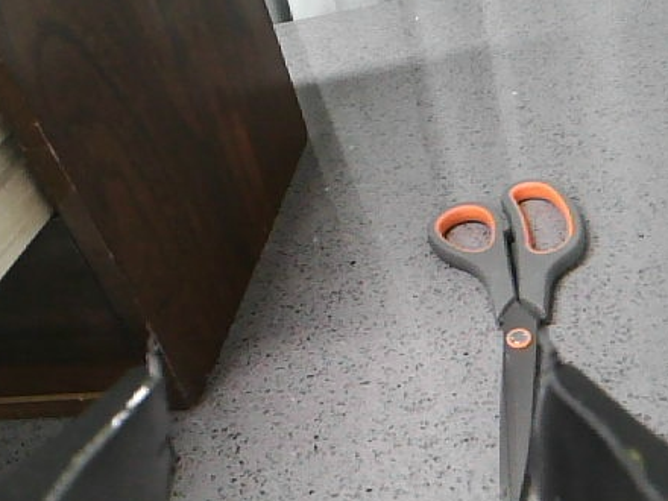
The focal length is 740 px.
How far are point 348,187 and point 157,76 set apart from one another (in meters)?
0.163

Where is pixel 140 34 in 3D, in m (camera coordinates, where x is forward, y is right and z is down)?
(0.332, -0.087, -0.097)

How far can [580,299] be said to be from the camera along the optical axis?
340mm

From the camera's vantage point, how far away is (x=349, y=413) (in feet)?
1.072

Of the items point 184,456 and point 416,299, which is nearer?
point 184,456

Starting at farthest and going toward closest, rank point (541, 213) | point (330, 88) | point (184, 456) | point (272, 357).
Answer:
1. point (330, 88)
2. point (541, 213)
3. point (272, 357)
4. point (184, 456)

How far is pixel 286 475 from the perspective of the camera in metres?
0.311

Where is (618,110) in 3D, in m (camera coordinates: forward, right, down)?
(0.455, 0.177, -0.087)

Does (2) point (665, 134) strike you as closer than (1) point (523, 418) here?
No

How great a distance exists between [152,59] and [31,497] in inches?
11.50

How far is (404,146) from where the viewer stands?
0.493 m

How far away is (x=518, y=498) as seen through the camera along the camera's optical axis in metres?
0.270

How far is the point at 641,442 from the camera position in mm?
80

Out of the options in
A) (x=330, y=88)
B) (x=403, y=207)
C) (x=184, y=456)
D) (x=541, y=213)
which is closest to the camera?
(x=184, y=456)

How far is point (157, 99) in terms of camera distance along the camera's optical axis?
34.1 cm

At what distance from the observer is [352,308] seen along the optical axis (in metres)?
0.379

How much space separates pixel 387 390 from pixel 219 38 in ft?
0.697

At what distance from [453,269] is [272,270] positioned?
0.344 ft

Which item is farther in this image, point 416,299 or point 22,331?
point 416,299

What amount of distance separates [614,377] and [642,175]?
0.142 meters

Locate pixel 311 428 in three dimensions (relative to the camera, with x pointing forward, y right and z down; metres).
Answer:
(0.326, -0.009, 0.077)

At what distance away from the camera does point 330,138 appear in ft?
1.742

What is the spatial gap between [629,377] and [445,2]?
1.549ft
